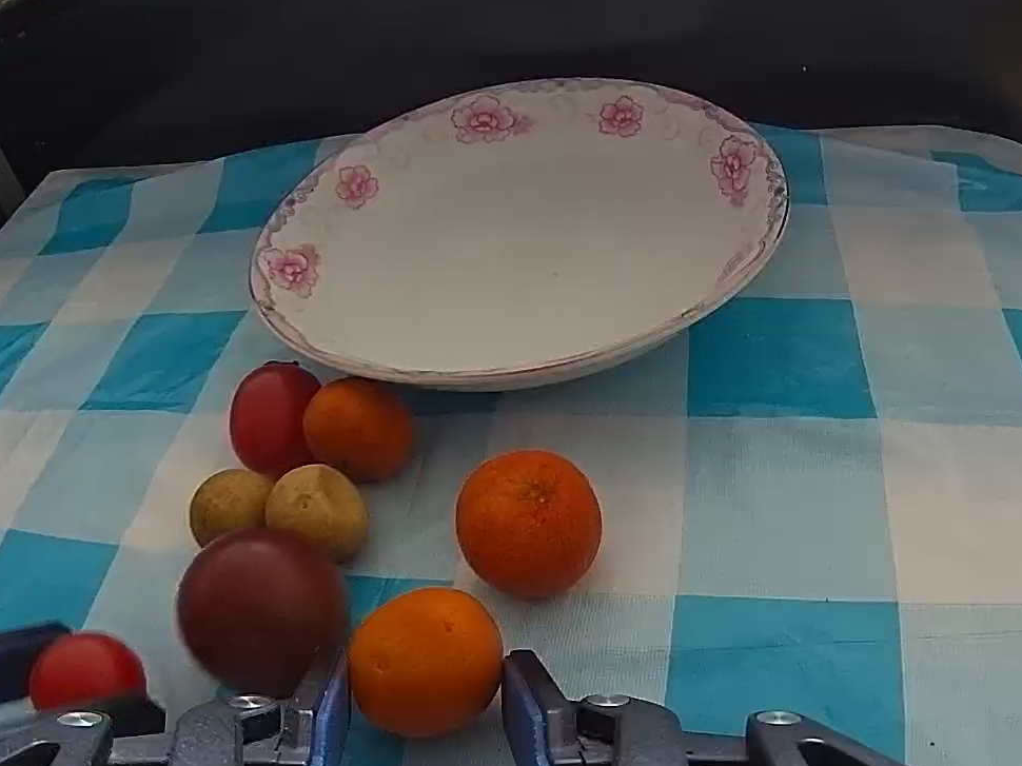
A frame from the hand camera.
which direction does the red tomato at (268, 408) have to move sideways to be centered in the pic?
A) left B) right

B

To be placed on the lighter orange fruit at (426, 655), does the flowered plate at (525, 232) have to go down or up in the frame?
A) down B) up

A

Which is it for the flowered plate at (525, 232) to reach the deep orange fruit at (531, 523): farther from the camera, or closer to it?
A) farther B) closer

B

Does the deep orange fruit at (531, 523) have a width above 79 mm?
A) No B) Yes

A

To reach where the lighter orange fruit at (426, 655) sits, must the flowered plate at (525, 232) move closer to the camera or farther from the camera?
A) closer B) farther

A

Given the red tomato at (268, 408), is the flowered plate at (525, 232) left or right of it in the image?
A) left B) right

B

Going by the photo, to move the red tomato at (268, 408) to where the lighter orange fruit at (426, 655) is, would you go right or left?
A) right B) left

A

